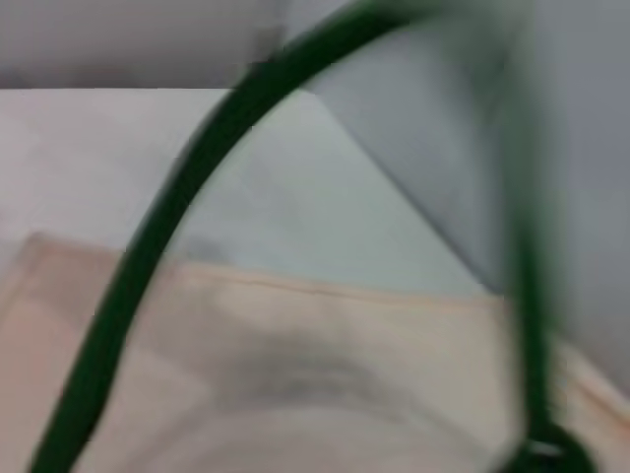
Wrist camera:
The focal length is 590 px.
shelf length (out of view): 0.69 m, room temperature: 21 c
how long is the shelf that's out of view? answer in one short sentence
the shelf is 0.69 m long.
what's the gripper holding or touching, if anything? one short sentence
it doesn't look like the gripper is holding anything.
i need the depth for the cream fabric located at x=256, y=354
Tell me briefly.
360 mm or so.
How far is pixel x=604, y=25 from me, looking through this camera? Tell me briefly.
Roughly 354 mm.
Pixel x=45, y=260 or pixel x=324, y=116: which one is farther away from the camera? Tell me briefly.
Farther: pixel x=324, y=116
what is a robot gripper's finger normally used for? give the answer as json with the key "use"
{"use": "gripping and holding objects"}
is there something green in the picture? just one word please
yes
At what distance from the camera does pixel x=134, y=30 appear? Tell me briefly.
I'd estimate 669 mm.
